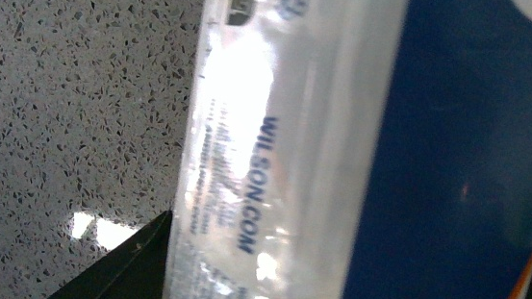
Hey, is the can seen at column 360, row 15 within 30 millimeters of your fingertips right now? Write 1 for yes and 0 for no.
0
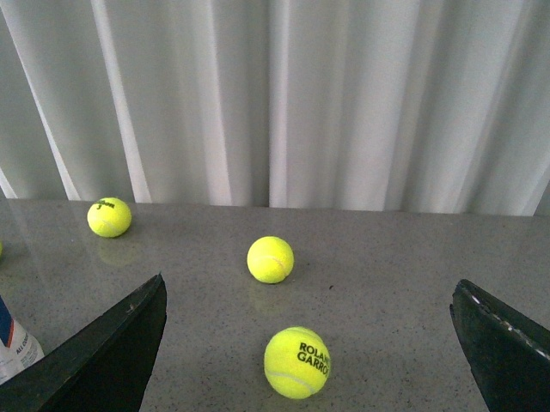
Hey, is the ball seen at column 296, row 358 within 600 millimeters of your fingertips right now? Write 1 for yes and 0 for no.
1
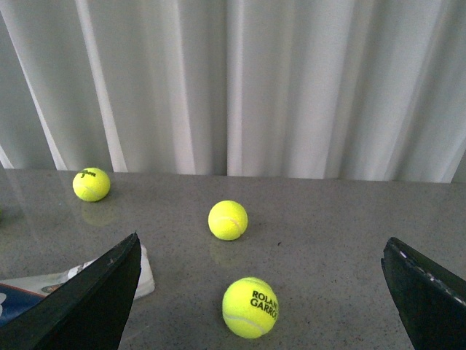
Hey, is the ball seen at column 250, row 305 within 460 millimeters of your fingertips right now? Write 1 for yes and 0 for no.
1
